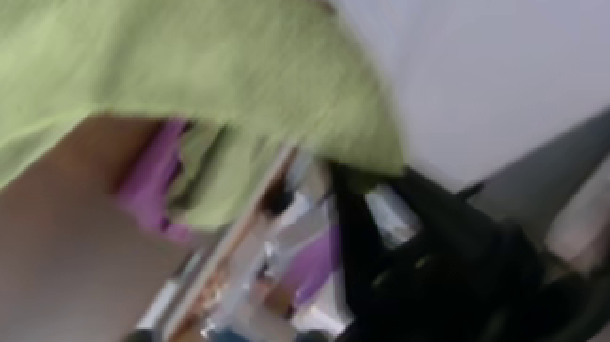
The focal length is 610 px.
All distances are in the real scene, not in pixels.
From point [25, 190] to point [558, 46] it is 57.1 cm.
Of point [422, 256] and point [287, 218], the one with the larger depth is point [287, 218].
Point [558, 46] sits 69.0 cm from the camera.
Point [550, 89] lies at roughly 78.5 cm from the camera.
Of the two, point [25, 190] and point [238, 341], the farther is point [238, 341].
Seen from the camera, point [505, 85] lies at a depth of 83.6 cm.
Straight-line distance, point [550, 89] to point [505, 85]: 6.4 cm.
